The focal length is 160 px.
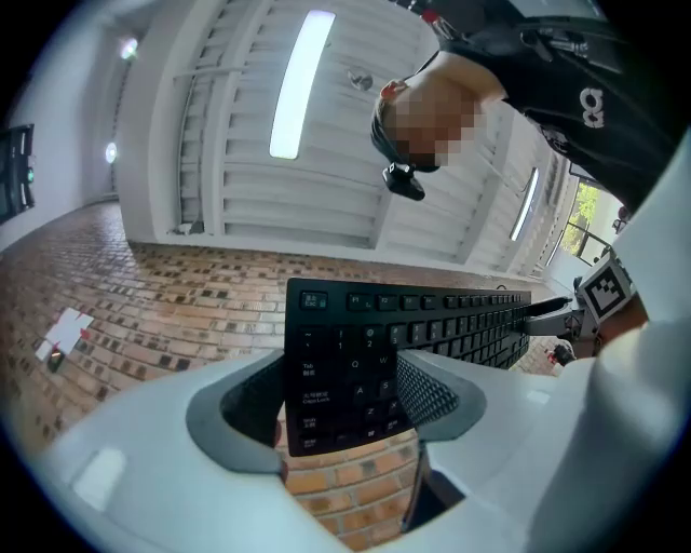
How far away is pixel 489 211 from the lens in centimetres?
171.7

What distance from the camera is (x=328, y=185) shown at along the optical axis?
1374 millimetres

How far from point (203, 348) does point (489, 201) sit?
3029 mm

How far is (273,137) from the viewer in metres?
0.758

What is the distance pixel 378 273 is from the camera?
1.164 m

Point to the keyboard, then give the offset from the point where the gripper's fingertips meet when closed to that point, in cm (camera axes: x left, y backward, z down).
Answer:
(357, 355), offset (0.0, 1.6, -0.2)

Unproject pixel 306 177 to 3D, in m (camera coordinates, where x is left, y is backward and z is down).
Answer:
(0.337, -1.294, -0.830)

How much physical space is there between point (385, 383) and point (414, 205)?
191.9 cm

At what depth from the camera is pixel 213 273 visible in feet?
2.413

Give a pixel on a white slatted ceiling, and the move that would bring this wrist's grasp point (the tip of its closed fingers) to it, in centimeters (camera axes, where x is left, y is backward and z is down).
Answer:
[357, 162], offset (-11.3, -120.9, -105.3)

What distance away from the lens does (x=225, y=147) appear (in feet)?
3.170

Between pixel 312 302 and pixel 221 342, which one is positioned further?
pixel 221 342

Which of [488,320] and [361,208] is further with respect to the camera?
[361,208]

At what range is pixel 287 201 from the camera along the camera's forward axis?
1.364 meters

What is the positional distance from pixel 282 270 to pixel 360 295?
0.904 meters

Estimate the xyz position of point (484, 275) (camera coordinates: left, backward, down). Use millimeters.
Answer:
(-1972, -1897, 52)

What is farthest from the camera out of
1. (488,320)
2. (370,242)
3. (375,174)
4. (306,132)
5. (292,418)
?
(370,242)

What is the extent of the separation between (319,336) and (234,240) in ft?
4.457

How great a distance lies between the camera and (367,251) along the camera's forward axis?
5.066 feet
